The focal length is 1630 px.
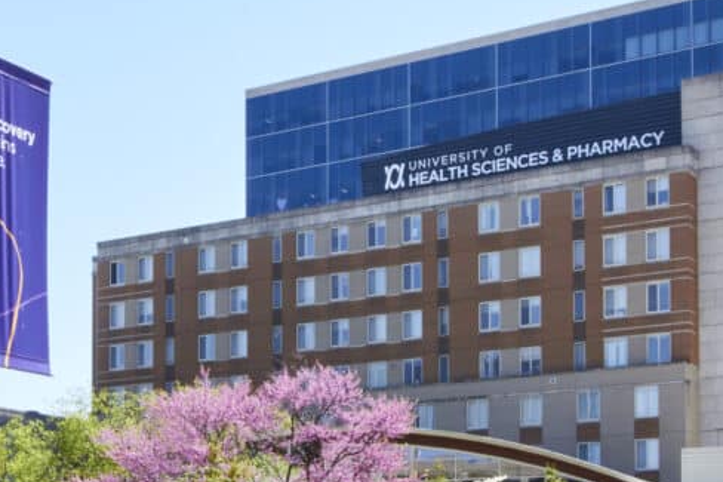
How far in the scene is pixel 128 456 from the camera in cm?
4529

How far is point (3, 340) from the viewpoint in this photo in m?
11.0

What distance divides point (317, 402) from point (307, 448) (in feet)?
17.4

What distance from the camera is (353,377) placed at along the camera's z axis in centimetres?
5309

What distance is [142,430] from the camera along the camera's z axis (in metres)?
56.3

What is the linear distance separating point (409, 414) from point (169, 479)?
8066 mm

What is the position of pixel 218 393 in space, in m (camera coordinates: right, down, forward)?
(-4.30, 4.60, 48.77)

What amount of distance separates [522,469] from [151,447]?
985 inches

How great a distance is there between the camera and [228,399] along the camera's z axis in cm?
4686

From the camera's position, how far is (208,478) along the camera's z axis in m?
29.7

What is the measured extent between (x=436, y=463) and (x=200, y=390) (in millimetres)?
16968

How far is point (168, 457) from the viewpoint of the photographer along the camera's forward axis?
45.7 m

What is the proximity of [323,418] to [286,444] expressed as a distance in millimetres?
3207

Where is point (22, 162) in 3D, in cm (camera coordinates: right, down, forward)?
(-239, -56, 1139)

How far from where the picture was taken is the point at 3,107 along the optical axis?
11.2 meters

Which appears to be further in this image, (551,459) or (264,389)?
(551,459)

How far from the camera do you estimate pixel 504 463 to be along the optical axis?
67134mm

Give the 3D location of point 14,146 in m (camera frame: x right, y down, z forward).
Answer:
(-2.43, -0.67, 11.29)

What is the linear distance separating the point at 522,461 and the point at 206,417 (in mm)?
23735
